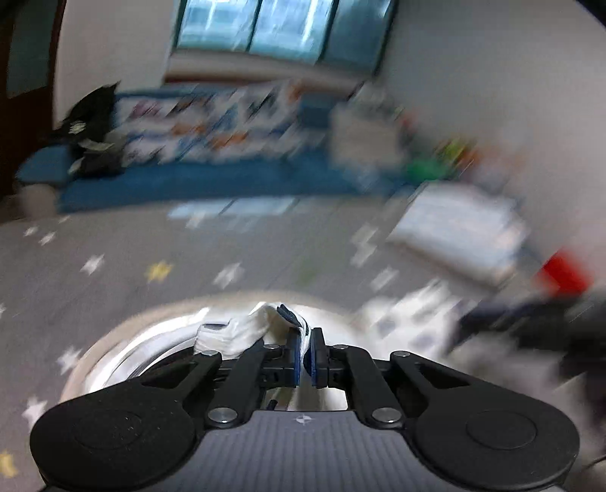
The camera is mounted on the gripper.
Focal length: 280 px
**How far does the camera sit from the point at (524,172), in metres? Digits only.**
1.35

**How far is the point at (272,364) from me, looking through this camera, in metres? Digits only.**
0.11

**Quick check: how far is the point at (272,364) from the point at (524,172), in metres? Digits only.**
2.02

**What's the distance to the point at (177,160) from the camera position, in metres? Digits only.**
1.32

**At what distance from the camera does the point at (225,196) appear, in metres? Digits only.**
1.13

